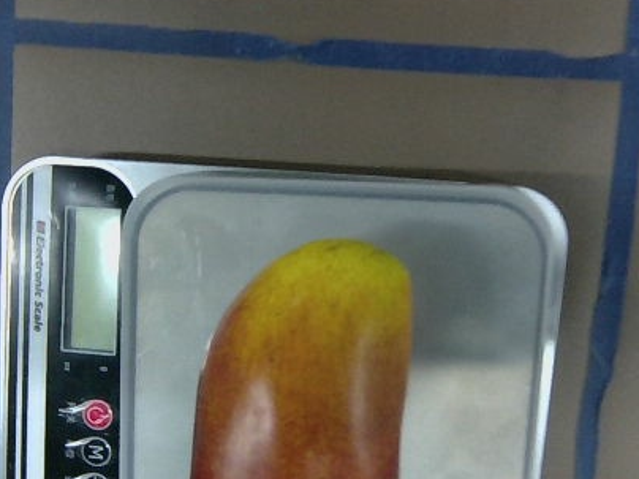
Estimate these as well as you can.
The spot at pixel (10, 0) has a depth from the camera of 28.8 cm.
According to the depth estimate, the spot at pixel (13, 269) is 27.6 cm from the camera.
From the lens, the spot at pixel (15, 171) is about 29.4 cm away.
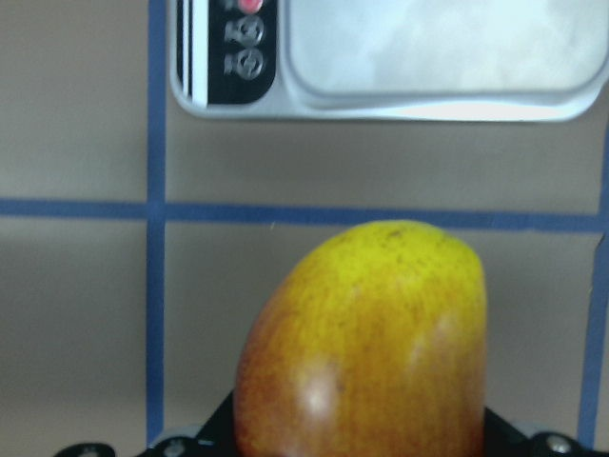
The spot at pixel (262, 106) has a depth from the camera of 20.8 cm.
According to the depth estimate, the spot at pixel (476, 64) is 19.0 cm from the camera.
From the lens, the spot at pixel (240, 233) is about 23.6 cm away.
